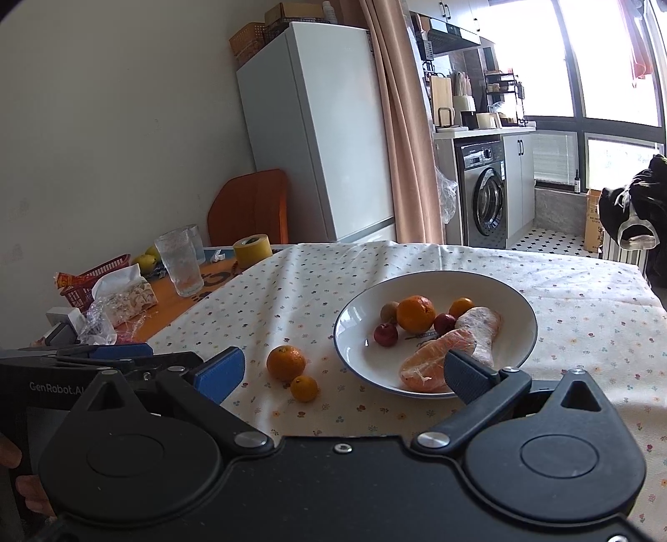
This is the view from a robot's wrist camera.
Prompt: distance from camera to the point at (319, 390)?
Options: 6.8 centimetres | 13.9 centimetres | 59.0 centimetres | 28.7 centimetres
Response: 28.7 centimetres

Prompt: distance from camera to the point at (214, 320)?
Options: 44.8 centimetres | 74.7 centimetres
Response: 44.8 centimetres

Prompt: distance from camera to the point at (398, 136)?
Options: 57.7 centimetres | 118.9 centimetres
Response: 118.9 centimetres

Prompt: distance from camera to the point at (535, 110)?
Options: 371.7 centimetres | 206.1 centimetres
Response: 206.1 centimetres

